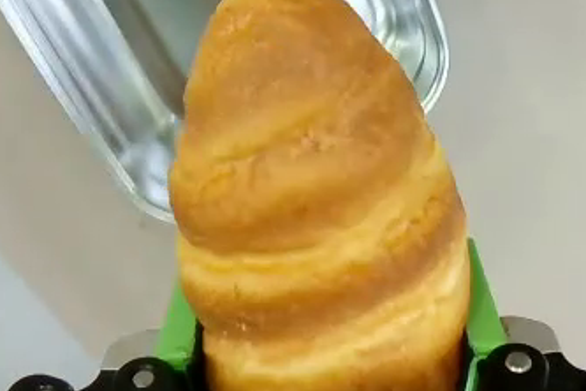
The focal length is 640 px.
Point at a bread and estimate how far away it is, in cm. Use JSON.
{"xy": [324, 259], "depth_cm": 10.3}
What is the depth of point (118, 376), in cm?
10.3
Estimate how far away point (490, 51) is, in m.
0.28
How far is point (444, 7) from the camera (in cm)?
27.1
